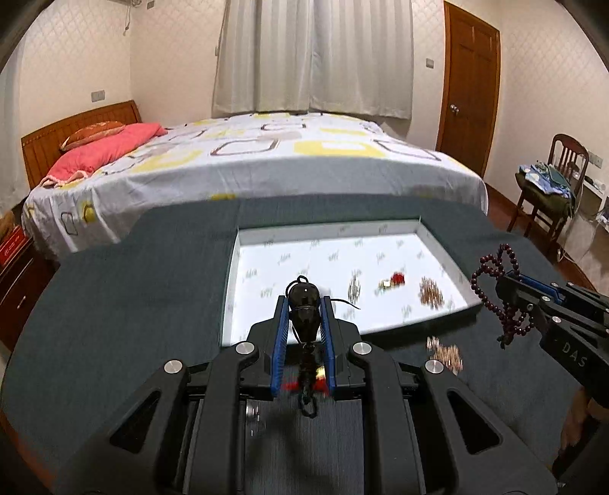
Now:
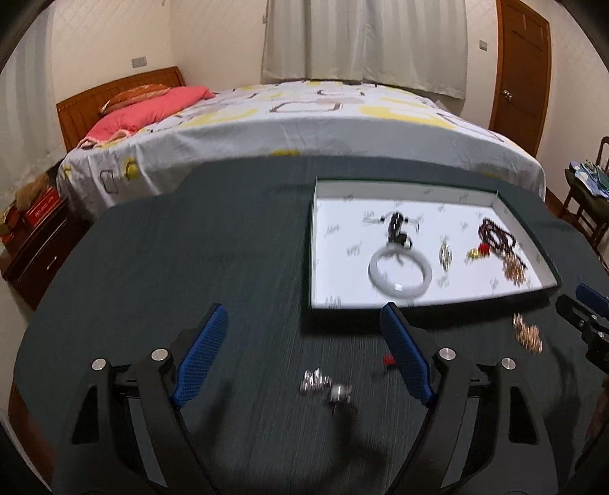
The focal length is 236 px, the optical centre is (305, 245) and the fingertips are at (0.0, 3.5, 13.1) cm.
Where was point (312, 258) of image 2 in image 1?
[226, 303]
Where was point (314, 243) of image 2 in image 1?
[233, 288]
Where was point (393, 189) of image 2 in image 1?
[310, 231]
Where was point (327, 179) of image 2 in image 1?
[248, 227]
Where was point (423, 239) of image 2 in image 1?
[334, 275]
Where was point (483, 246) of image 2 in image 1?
[397, 275]
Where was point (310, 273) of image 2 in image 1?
[223, 317]
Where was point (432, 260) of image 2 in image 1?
[340, 295]
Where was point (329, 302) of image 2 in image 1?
[239, 340]
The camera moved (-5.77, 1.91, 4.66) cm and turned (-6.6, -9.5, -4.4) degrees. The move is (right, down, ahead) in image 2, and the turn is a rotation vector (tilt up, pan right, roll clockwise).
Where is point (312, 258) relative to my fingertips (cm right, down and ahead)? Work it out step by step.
Same point in image 1: (226, 303)
Lens distortion: too large to triangulate
Estimated depth: about 22.5 cm
Right of the camera = (x - centre x) * depth / focal length = (312 - 305) * 22.5 / 236 = 0.7 cm
Down from the camera = (y - centre y) * depth / focal length = (258 - 245) * 22.5 / 236 = 1.2 cm
Offset = (right, down, depth) - fingertips = (0.7, 1.2, 22.5) - (0.0, 3.5, 13.1) = (0.7, -2.3, 9.4) cm
Would the fingertips close on that exact spot? no
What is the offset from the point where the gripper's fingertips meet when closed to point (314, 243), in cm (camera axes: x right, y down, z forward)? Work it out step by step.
Same point in image 1: (233, 288)
Lens distortion: too large to triangulate
Estimated depth: about 25.5 cm
Right of the camera: about 1.1 cm
Down from the camera: about -0.3 cm
Offset = (right, down, depth) - fingertips = (1.1, -0.3, 25.5) - (0.0, 3.5, 13.1) = (1.1, -3.8, 12.4) cm
Would the fingertips close on that exact spot? no
